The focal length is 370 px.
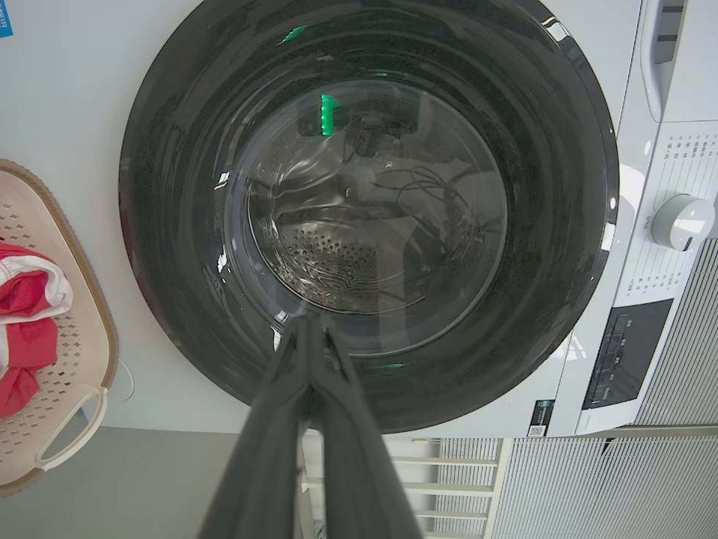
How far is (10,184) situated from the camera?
29.8 centimetres

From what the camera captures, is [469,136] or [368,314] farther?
[368,314]

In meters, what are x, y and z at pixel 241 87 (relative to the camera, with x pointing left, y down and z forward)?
(0.096, -0.149, 0.284)

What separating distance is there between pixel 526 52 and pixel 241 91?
0.22m

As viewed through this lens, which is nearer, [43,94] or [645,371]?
[43,94]

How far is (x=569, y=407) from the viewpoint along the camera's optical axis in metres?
0.46

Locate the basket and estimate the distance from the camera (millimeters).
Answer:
(89, 352), 406 millimeters

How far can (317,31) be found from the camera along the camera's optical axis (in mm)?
267

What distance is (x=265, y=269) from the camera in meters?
0.40

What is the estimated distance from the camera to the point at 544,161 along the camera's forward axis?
1.001ft

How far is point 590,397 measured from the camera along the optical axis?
45.9 cm

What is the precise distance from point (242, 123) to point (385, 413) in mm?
337

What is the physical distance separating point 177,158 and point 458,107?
245 mm

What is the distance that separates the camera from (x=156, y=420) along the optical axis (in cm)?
48.8

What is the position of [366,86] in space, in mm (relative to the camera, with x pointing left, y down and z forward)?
(-6, -159, 313)

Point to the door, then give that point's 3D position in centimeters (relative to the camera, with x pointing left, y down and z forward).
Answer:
(545, 299), at (-17.0, 2.8, 35.1)

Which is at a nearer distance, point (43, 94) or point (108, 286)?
point (43, 94)

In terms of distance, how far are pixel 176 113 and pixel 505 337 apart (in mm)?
369

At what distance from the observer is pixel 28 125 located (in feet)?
1.03
